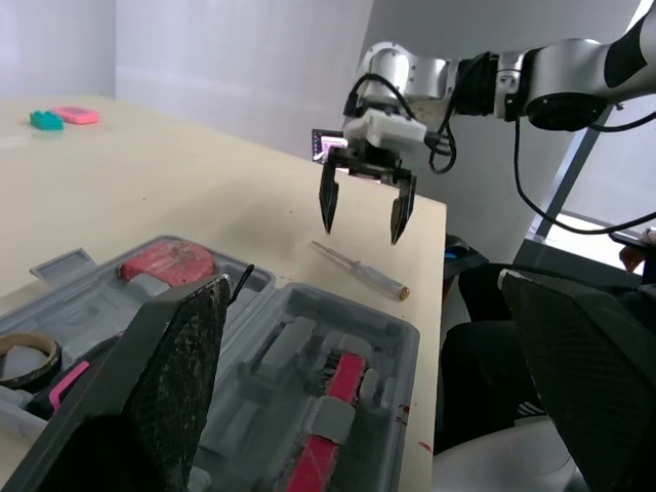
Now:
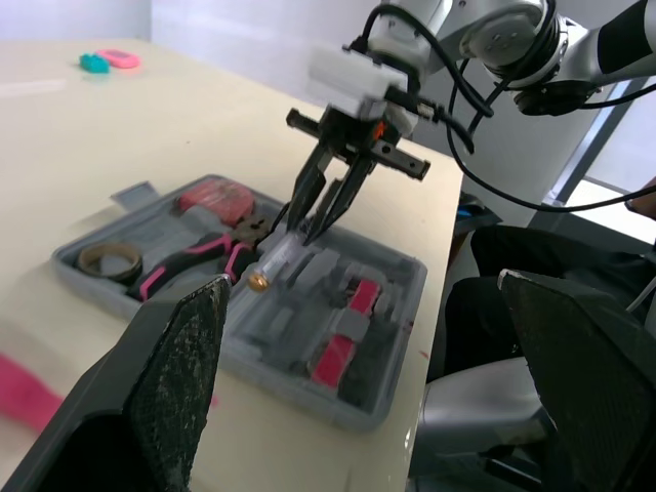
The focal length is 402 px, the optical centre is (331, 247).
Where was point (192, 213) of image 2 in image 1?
[136, 283]
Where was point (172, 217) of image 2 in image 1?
[111, 290]
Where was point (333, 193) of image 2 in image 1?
moved
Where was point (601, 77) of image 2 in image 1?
moved
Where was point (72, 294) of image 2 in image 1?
out of view
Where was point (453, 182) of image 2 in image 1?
[437, 226]
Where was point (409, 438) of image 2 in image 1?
out of view
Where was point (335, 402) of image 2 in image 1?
out of view
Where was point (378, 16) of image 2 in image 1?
moved
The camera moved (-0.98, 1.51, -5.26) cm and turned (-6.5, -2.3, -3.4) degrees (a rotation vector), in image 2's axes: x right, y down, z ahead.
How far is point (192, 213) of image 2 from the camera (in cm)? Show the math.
Same point in image 1: (136, 283)
Lens distortion: small
Corrected for the turn = (136, 283) rotated by (6.5, 2.3, 3.4) degrees = (156, 226)
Parallax in x = 156 - 192 = -36 px
Pixels from centre = 156 - 331 = -175 px
Depth = (focal length · move right - pixels from centre · move ahead) / parallax = (402 · (-0.98) - (-175) · (-5.26)) / (-36) = (-393.96 - 920.5) / (-36) = -1314.46 / (-36) = 36.5 cm
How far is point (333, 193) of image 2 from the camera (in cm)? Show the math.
Same point in image 1: it moved, so can't triangulate
Depth ≈ 28.0 cm
